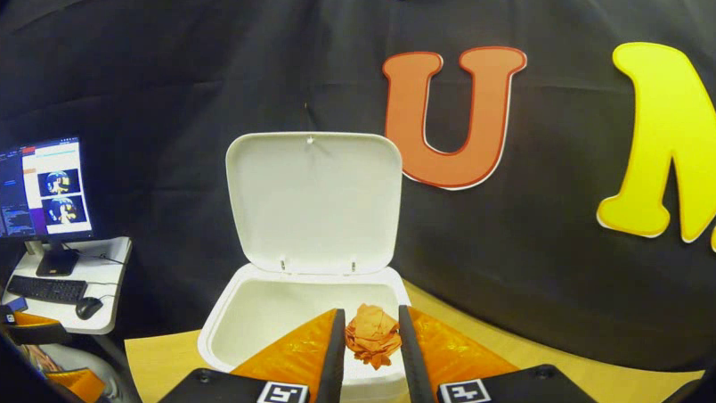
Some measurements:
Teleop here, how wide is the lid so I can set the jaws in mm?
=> 189 mm
